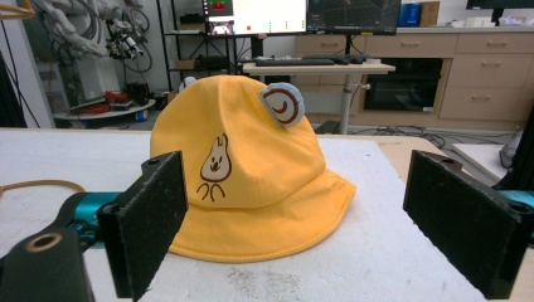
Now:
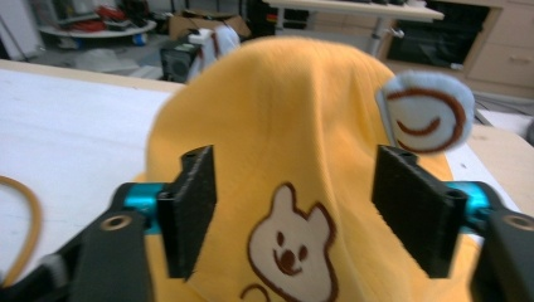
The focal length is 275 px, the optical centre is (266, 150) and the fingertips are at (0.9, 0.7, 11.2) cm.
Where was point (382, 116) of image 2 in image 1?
[265, 106]
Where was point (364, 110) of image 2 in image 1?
[254, 103]
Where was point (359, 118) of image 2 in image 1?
[252, 108]
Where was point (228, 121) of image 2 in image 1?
[190, 117]
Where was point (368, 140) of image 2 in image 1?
[260, 118]
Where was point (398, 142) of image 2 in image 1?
[277, 119]
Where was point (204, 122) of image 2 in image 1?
[178, 121]
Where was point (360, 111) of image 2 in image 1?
[252, 104]
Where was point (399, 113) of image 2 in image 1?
[271, 103]
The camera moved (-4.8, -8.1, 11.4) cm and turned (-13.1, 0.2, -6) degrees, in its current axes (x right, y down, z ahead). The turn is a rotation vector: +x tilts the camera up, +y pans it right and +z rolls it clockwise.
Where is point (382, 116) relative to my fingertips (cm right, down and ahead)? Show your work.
Same point in image 1: (265, 106)
Lens distortion: small
Corrected for the turn = (265, 106) rotated by (13.1, -0.2, 6) degrees = (272, 38)
Shift in x = 272 − 382 = -110 px
Pixels from centre = 272 − 266 = 6 px
Depth = (focal length × move right − pixels from centre × move ahead) / shift = (275 × (-4.8) − 6 × 11.4) / (-110) = (-1320 − 68.4) / (-110) = -1388.4 / (-110) = 12.6 cm
Right of the camera = (x − centre x) × depth / focal length = (382 − 266) × 12.6 / 275 = 5.3 cm
Down from the camera = (y − centre y) × depth / focal length = (116 − 150) × 12.6 / 275 = -1.6 cm
From the fingertips = (right, down, depth) − fingertips = (5.3, -1.6, 12.6) − (0.9, 0.7, 11.2) = (4.4, -2.3, 1.4) cm
Would closing now pinch that exact spot? no
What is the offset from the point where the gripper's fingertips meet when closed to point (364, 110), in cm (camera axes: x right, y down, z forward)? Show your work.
Same point in image 1: (254, 103)
Lens distortion: small
Corrected for the turn = (254, 103) rotated by (13.1, -0.2, 6) degrees = (261, 33)
Shift in x = 261 − 364 = -103 px
Pixels from centre = 261 − 266 = -5 px
Depth = (focal length × move right − pixels from centre × move ahead) / shift = (275 × (-4.8) − (-5) × 11.4) / (-103) = (-1320 − (-57)) / (-103) = -1263 / (-103) = 12.3 cm
Right of the camera = (x − centre x) × depth / focal length = (364 − 266) × 12.3 / 275 = 4.4 cm
Down from the camera = (y − centre y) × depth / focal length = (110 − 150) × 12.3 / 275 = -1.8 cm
From the fingertips = (right, down, depth) − fingertips = (4.4, -1.8, 12.3) − (0.9, 0.7, 11.2) = (3.5, -2.5, 1.1) cm
Would closing now pinch that exact spot? no
